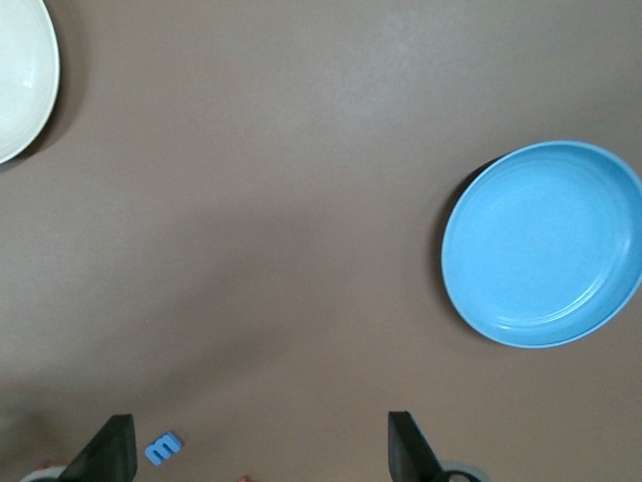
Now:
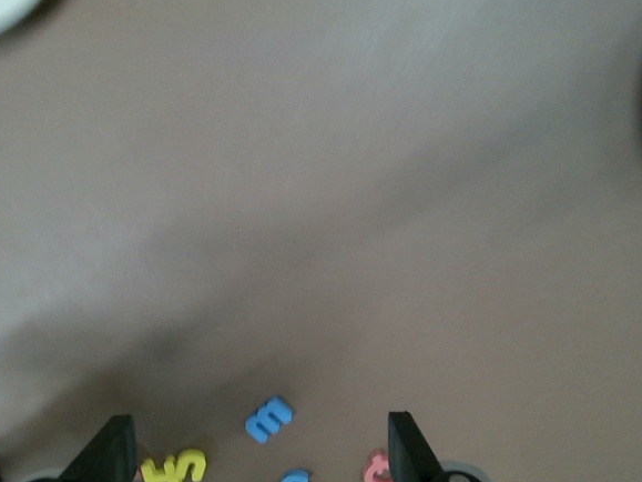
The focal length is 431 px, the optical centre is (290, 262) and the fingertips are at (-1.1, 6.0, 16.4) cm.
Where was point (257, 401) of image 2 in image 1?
[155, 434]
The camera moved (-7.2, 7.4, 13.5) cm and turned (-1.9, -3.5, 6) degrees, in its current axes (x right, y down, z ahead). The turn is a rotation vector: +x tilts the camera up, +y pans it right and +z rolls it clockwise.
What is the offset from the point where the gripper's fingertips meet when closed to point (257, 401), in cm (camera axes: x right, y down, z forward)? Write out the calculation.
Match in image 1: (155, 434)
Lens distortion: small
Without the rotation = (155, 434) rotated by (1.9, 3.5, -6) degrees = (202, 427)
Disparity in x = 202 − 257 = -55 px
Pixels from centre = 202 − 290 = -88 px
Depth = (focal length × move right − pixels from centre × move ahead) ÷ disparity = (431 × (-7.2) − (-88) × 13.5) ÷ (-55) = (-3103.2 − (-1188)) ÷ (-55) = -1915.2 ÷ (-55) = 34.8 cm
Right of the camera = (x − centre x) × depth ÷ focal length = (257 − 290) × 34.8 ÷ 431 = -2.7 cm
Down from the camera = (y − centre y) × depth ÷ focal length = (401 − 262) × 34.8 ÷ 431 = 11.2 cm
From the fingertips = (right, down, depth) − fingertips = (-2.7, 11.2, 34.8) − (-1.1, 6.0, 16.4) = (-1.6, 5.2, 18.4) cm
If I closed now, would that point be between the fingertips? no
